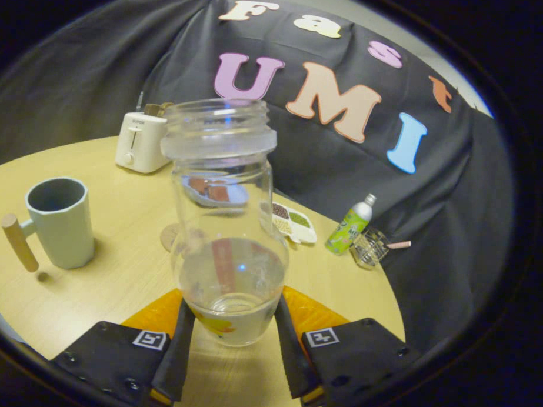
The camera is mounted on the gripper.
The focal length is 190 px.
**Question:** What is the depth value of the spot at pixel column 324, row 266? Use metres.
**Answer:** 0.407

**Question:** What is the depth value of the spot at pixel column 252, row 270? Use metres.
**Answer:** 0.084

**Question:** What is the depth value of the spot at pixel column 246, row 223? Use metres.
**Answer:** 0.077

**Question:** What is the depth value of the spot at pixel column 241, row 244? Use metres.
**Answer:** 0.080

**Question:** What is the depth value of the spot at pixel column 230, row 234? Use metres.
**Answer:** 0.077

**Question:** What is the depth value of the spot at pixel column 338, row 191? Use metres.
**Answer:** 0.801

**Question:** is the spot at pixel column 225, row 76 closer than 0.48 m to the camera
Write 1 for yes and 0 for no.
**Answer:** 0

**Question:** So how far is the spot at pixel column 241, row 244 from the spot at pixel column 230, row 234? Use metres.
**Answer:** 0.007

